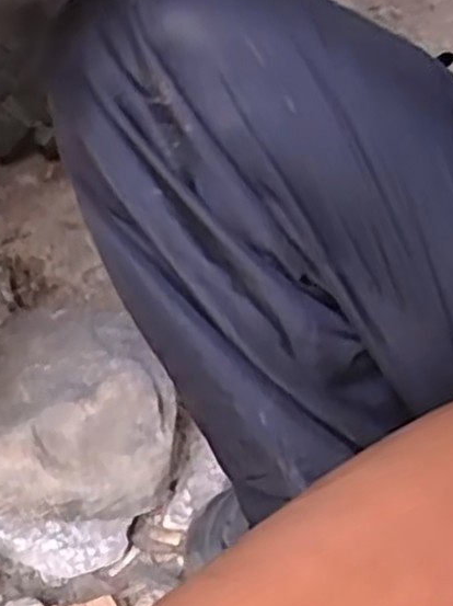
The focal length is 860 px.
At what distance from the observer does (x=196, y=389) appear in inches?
20.49

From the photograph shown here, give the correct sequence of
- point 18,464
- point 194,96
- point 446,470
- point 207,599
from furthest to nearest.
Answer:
1. point 18,464
2. point 194,96
3. point 446,470
4. point 207,599

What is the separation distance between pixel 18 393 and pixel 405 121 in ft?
1.170

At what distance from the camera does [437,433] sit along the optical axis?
0.997 feet

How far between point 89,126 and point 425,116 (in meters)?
0.174

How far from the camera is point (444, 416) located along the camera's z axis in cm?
31.4

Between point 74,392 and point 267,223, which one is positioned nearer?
point 267,223

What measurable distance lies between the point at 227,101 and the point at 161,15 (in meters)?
0.048

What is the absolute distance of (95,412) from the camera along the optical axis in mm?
630

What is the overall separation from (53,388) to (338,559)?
0.421m

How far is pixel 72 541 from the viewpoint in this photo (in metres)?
0.656

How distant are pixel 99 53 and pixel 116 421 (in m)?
0.303

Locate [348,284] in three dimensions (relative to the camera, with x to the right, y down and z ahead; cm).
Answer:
(6.1, -0.8, 44.2)

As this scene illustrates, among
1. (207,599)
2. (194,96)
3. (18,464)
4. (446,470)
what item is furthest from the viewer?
(18,464)

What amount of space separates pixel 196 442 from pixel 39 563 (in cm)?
18.2

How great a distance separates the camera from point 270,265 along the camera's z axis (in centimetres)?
43.5

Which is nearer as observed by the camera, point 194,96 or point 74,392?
point 194,96

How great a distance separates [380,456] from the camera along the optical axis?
0.298m

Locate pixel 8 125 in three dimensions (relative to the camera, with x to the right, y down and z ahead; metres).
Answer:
(-0.269, -0.216, 1.069)

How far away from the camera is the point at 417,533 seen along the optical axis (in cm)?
27.0

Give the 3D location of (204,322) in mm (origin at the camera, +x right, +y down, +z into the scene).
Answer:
(-13, 12, 482)

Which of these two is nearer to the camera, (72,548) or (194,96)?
(194,96)

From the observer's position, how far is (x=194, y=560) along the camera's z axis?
63.9 centimetres
